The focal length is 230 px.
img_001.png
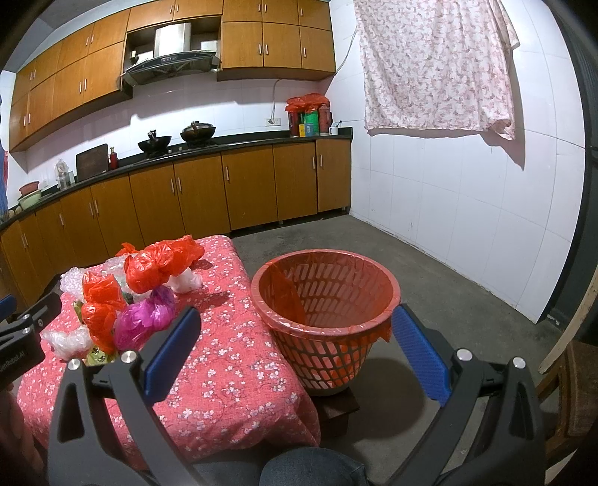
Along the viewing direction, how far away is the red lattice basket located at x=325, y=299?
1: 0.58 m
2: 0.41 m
1
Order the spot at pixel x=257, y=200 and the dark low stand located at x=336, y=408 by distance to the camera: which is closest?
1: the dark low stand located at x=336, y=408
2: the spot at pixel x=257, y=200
1
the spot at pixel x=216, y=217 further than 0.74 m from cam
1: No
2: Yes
2
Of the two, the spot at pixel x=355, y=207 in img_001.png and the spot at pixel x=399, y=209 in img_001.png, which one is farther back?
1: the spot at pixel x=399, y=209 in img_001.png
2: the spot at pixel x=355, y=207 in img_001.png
2
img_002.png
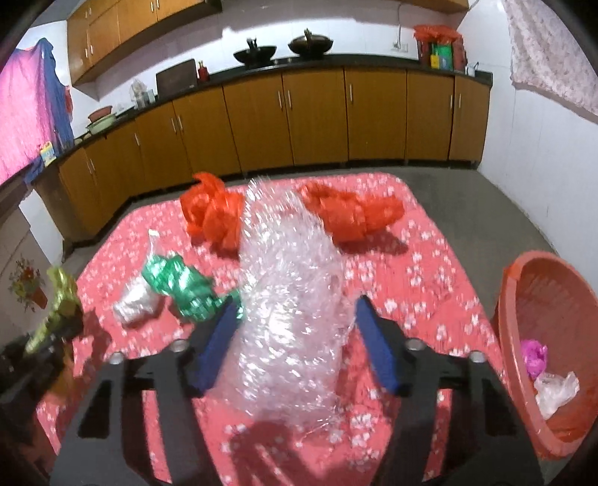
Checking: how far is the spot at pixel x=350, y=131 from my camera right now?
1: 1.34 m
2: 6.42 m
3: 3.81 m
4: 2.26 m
1
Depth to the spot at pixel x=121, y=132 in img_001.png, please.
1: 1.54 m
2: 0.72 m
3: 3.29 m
1
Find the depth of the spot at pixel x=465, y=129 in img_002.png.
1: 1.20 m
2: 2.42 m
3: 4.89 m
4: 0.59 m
1
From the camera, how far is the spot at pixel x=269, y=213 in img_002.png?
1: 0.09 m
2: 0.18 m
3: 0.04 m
2
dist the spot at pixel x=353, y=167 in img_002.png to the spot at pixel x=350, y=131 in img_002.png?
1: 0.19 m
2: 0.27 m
2
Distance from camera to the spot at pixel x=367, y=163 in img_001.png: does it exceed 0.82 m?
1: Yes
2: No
1
